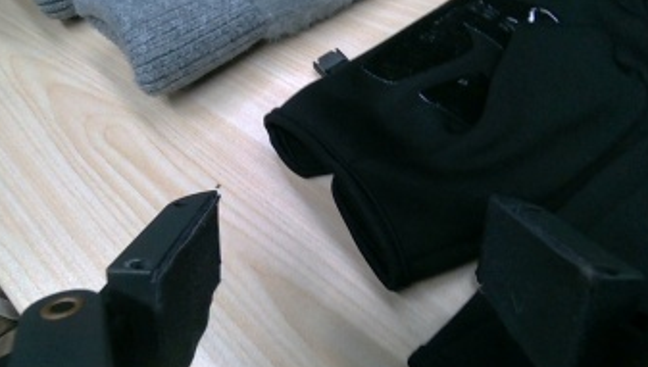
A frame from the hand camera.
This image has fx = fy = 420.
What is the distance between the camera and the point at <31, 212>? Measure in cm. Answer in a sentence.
The point at <31, 212> is at a depth of 16.8 cm.

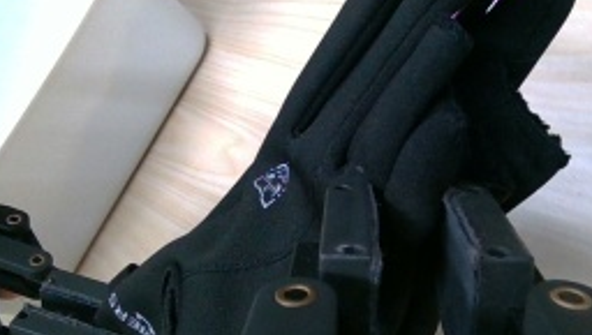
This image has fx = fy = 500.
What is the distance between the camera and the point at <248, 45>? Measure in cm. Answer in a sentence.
The point at <248, 45> is at a depth of 38.7 cm.

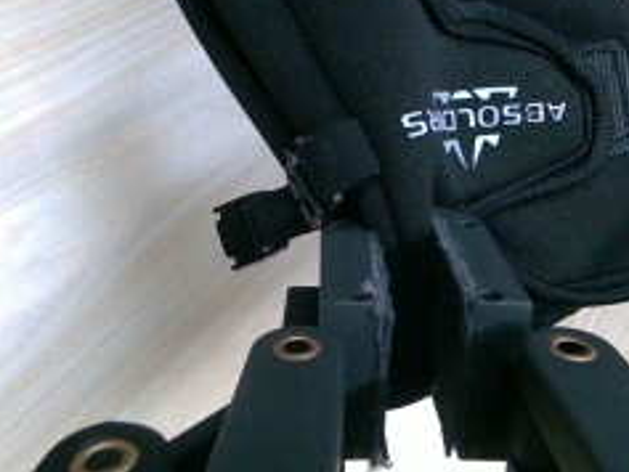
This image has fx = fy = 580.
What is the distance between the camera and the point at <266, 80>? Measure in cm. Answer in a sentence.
The point at <266, 80> is at a depth of 9.3 cm.

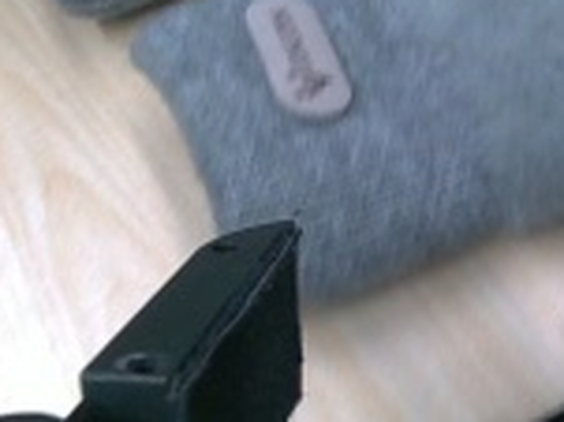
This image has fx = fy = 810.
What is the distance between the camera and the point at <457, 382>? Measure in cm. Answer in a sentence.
The point at <457, 382> is at a depth of 17.7 cm.

